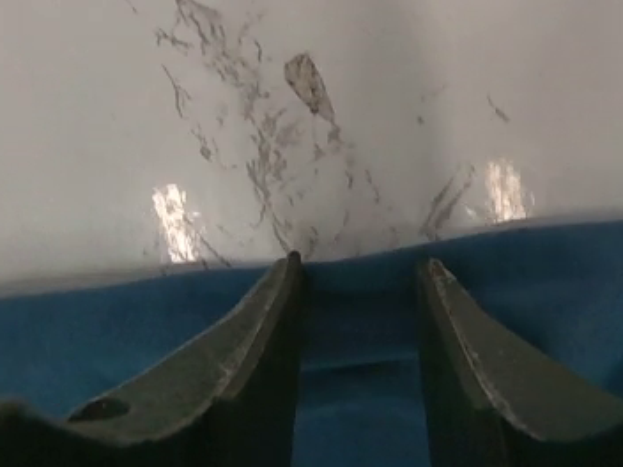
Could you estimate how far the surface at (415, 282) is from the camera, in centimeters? 15.1 cm
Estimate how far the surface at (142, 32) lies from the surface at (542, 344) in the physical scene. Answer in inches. 4.3 in
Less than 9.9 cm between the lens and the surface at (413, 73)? no
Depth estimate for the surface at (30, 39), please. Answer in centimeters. 15.0 cm
